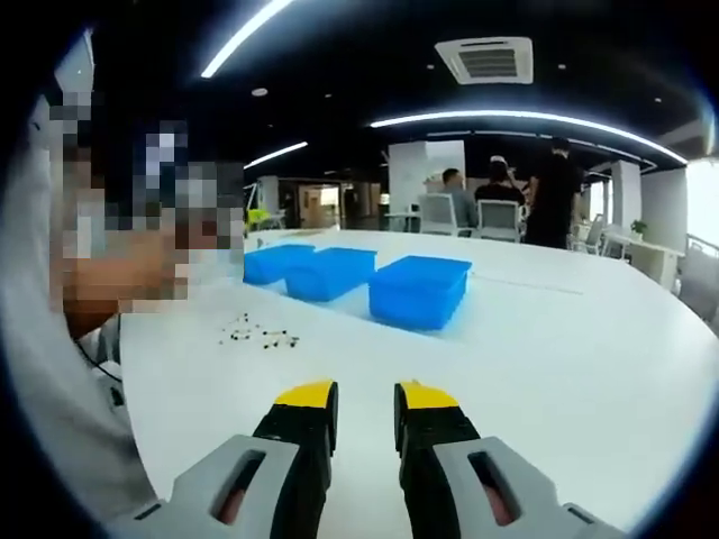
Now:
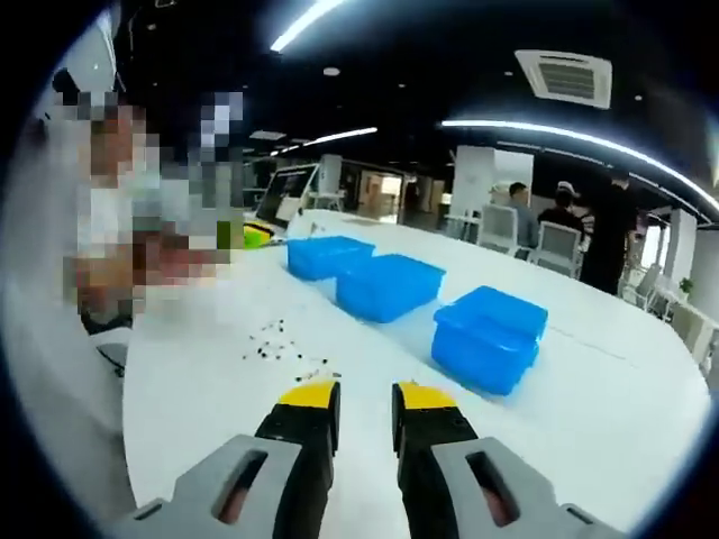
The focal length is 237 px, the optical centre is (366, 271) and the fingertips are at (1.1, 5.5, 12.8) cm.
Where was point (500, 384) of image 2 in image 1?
[433, 322]
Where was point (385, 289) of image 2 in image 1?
[328, 275]
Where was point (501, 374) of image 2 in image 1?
[433, 314]
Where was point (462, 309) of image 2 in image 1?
[391, 273]
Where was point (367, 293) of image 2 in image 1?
[313, 281]
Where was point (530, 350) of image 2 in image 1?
[458, 292]
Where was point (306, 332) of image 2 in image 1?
[267, 317]
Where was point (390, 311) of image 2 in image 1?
[335, 291]
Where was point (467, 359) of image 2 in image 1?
[400, 307]
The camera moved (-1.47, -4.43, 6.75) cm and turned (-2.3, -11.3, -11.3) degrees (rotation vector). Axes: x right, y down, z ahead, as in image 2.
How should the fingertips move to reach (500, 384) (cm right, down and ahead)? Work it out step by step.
In image 1: (433, 322)
Lens distortion: too large to triangulate
Depth by eye ≈ 19.4 cm
Right of the camera ≈ 13.7 cm
Down from the camera ≈ 11.6 cm
Offset = (right, down, depth) − fingertips = (13.7, 11.6, 19.4) − (1.1, 5.5, 12.8) = (12.6, 6.1, 6.6) cm
Would closing now pinch that exact spot? no
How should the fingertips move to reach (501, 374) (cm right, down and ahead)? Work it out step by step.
In image 1: (433, 314)
Lens distortion: too large to triangulate
Depth by eye ≈ 19.3 cm
Right of the camera ≈ 13.5 cm
Down from the camera ≈ 10.3 cm
Offset = (right, down, depth) − fingertips = (13.5, 10.3, 19.3) − (1.1, 5.5, 12.8) = (12.4, 4.8, 6.5) cm
Would closing now pinch that exact spot? no
